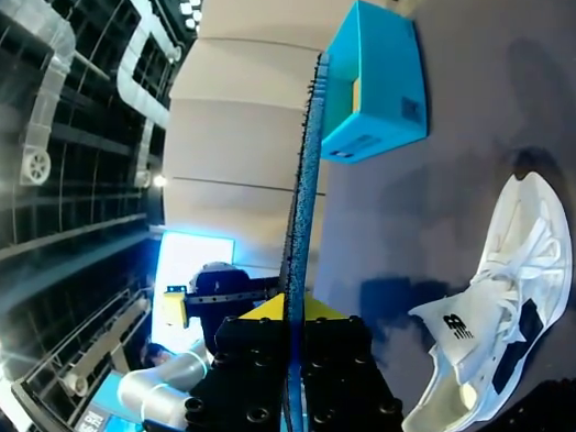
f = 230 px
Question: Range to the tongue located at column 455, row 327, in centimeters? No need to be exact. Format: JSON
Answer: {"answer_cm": 10}

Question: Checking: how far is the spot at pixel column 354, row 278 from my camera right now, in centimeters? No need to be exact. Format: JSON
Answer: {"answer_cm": 58}

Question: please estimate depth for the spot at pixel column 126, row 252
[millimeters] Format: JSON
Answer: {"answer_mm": 5599}

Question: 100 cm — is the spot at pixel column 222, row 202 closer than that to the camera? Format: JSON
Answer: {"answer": false}

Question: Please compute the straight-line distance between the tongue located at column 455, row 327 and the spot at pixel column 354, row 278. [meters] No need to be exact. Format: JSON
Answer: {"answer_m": 0.50}

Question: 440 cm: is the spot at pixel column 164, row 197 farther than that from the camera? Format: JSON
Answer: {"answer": false}

